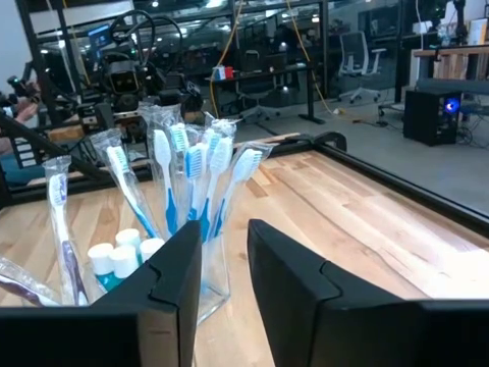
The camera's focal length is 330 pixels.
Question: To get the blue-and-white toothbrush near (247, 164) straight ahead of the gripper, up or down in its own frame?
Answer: down

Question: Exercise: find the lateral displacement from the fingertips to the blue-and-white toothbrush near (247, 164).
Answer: 2.8cm right

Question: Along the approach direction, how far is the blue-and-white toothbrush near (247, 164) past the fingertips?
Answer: 16.4cm

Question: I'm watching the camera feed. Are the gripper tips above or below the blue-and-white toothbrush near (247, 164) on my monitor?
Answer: below

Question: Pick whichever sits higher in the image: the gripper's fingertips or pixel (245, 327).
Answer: the gripper's fingertips

